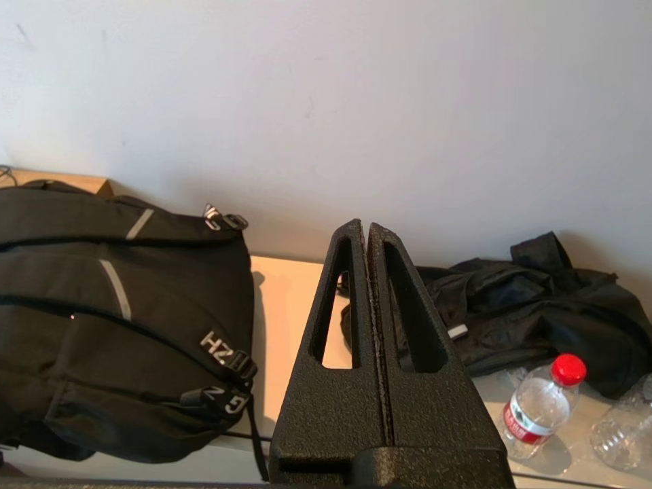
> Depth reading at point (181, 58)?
around 0.628 m
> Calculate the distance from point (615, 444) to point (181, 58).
around 0.809 m
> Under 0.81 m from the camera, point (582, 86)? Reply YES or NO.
YES
